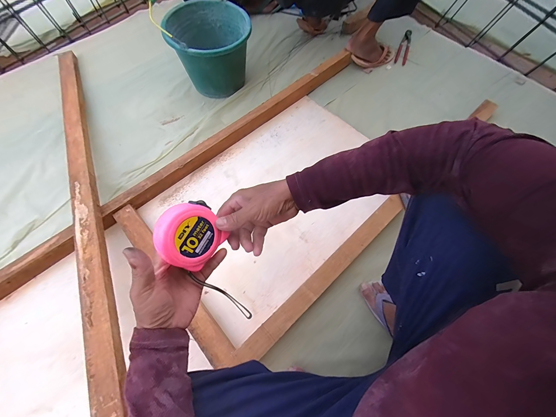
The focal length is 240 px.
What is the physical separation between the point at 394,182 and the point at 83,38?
61.43 inches

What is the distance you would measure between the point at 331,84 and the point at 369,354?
1001 mm

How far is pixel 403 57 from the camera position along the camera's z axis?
1.036 m

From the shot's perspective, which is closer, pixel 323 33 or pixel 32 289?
pixel 32 289

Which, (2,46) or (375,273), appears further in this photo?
(2,46)

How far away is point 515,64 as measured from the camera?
1.107m

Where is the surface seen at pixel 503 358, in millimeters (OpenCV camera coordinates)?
(172, 115, 186)

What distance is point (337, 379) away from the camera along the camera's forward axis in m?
0.411

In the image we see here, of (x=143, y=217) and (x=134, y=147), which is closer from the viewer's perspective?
(x=143, y=217)

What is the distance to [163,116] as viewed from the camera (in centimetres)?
96.5

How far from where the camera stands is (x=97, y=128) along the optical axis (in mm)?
897

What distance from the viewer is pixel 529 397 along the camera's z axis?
16.2 cm

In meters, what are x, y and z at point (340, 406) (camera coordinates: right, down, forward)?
(0.094, 0.299, 0.367)

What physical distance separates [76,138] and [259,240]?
801 mm

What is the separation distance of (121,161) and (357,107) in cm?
94.4

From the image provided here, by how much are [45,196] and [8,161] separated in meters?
0.246

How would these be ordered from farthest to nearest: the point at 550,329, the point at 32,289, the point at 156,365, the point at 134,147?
1. the point at 134,147
2. the point at 32,289
3. the point at 156,365
4. the point at 550,329

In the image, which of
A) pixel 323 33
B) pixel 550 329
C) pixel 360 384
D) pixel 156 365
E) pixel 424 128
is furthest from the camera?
pixel 323 33

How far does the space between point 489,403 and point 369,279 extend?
20.49 inches

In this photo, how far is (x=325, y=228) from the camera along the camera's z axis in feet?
2.380

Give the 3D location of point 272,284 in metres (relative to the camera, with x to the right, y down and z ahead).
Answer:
(-0.014, 0.206, 0.656)

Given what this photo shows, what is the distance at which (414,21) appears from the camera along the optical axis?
1.078 m

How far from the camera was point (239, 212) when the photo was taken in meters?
0.334
